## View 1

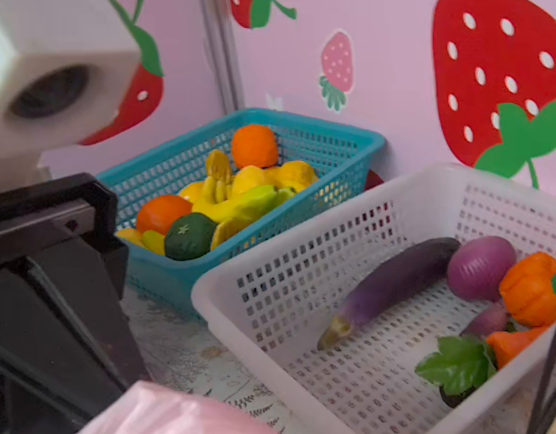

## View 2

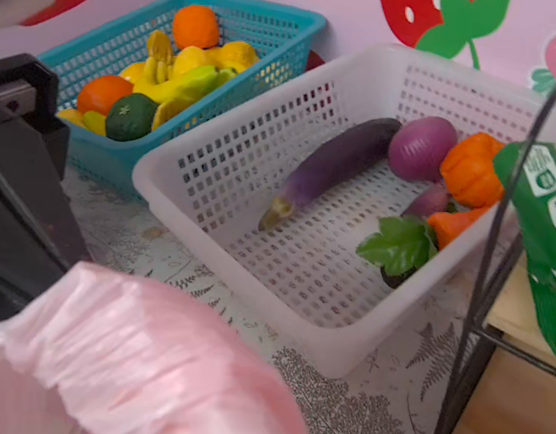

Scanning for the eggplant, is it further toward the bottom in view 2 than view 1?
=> no
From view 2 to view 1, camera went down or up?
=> up
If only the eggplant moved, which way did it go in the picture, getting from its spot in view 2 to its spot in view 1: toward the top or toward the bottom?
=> toward the bottom
